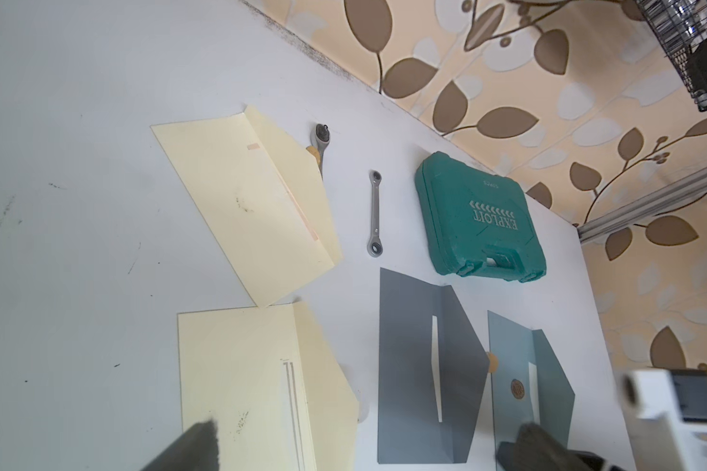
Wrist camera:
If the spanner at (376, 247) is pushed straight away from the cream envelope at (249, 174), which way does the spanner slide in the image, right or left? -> Right.
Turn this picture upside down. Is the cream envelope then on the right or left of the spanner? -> Right.
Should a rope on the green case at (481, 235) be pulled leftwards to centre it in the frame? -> Yes.
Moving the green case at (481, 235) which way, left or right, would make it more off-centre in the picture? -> Right.
